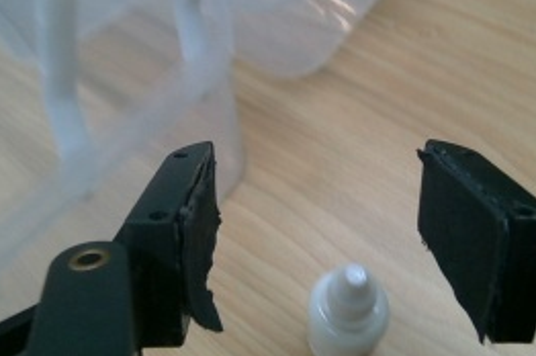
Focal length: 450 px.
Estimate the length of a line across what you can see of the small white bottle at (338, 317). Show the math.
True span ≈ 2.8 cm
Opposite edges: (309, 317), (387, 317)
Span in pixels = 387 - 309 = 78 px
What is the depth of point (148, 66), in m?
0.313
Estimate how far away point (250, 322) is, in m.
0.209
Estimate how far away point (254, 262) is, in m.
0.226
